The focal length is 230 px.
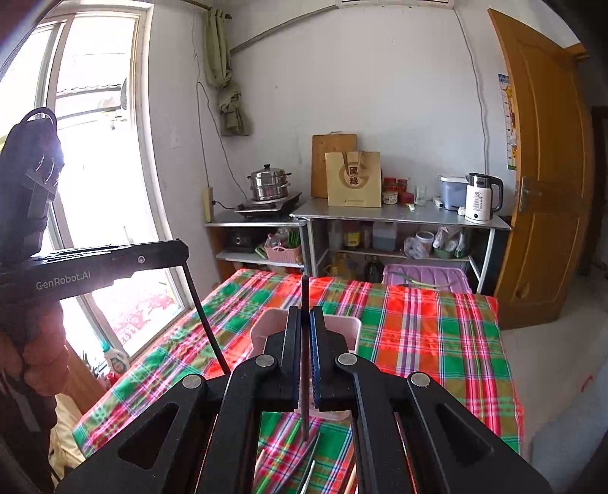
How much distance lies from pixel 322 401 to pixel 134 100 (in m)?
1.598

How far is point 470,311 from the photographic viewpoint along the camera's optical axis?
17.57 inches

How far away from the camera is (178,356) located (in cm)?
43.1

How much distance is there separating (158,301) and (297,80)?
2.063m

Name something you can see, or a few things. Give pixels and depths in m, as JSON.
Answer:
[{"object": "plaid tablecloth", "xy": [417, 327], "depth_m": 0.450}, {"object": "pink utensil holder", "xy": [353, 328], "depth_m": 0.316}]

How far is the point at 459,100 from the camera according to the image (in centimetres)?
97.9

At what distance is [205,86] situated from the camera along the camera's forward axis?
1.222m

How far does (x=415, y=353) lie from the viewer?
0.386 m

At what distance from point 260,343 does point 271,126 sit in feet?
5.354

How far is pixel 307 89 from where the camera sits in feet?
4.346

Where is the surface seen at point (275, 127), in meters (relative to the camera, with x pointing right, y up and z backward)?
(-0.197, 0.932, -1.530)

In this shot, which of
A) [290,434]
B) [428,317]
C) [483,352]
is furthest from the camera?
[428,317]

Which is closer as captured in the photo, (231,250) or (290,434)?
(290,434)

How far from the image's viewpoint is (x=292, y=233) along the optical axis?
4.539 feet

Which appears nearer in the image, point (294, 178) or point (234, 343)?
point (234, 343)

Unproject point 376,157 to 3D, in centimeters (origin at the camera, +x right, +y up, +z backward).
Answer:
(40.0, 53.0, -114.6)

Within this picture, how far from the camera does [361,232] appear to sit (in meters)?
1.510

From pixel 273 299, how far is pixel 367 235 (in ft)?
3.474
